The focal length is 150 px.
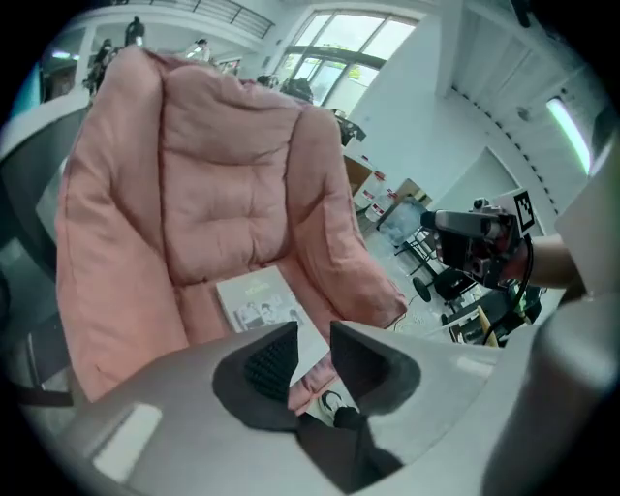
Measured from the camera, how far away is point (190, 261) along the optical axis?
0.27 metres

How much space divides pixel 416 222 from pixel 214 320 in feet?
8.29

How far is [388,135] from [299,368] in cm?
327.4

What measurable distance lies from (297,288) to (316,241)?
14.6 cm

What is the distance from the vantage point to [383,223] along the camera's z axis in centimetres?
225.2

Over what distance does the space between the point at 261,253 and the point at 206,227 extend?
164 mm

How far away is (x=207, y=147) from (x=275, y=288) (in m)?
0.38

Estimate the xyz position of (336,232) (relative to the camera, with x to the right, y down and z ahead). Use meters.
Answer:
(0.069, -0.053, 0.413)

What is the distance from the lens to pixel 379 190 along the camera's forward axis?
1912 millimetres

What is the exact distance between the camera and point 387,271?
65.93 inches

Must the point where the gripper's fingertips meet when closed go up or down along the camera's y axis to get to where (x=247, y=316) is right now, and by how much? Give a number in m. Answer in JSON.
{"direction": "down", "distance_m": 0.092}

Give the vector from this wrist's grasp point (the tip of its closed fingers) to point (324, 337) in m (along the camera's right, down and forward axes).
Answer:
(0.021, 0.175, 0.235)

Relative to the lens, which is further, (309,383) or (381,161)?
(381,161)

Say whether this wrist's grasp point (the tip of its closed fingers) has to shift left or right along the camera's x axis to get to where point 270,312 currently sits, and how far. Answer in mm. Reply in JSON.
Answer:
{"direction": "left", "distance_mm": 106}

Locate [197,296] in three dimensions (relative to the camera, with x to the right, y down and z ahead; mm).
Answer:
(-261, 106, 270)

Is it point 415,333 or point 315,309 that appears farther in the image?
point 415,333

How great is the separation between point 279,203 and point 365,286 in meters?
0.34

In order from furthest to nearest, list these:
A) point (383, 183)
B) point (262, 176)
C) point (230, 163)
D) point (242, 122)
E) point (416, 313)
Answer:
1. point (383, 183)
2. point (416, 313)
3. point (262, 176)
4. point (230, 163)
5. point (242, 122)

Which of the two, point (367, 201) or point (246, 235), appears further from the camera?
point (367, 201)

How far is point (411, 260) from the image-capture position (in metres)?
2.28

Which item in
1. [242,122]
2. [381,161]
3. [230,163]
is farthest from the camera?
[381,161]

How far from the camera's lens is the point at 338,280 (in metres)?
0.39

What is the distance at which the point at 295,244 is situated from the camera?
46.7cm

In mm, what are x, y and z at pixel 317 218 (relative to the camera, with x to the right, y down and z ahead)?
(14, -96, 430)

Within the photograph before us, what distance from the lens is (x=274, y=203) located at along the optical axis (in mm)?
417

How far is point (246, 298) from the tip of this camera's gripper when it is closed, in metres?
0.26

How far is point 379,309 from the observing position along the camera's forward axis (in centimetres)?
33.9
